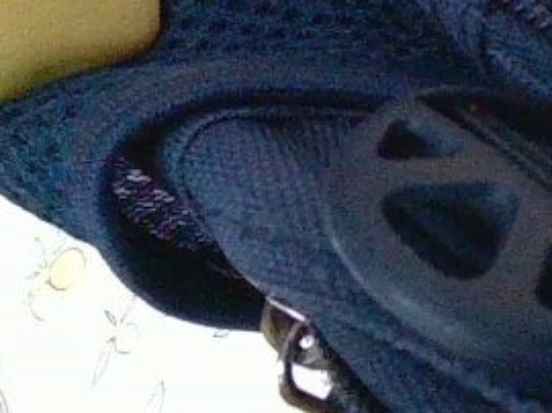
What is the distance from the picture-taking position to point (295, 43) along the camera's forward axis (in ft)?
0.29

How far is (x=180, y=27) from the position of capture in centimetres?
9.5

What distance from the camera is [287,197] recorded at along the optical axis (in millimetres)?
69

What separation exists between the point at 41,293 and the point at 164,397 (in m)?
0.05

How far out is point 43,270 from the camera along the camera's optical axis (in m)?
0.20

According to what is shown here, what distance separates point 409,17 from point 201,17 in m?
0.02

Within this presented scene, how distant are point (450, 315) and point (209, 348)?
108mm

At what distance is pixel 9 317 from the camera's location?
0.19 m

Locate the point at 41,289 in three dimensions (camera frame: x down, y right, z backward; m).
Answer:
(0.019, -0.052, -0.192)

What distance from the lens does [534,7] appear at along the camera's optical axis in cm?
7.2

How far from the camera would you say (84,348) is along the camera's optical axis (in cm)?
17.6

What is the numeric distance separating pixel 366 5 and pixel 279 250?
0.04 m

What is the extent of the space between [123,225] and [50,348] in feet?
0.37

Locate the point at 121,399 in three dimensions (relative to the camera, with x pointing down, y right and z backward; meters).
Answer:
(0.037, -0.029, -0.163)

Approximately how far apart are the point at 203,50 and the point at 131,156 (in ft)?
0.07

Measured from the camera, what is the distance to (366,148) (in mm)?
66

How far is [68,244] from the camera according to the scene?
0.20 meters

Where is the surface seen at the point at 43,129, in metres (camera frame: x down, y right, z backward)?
(-0.007, -0.022, -0.080)
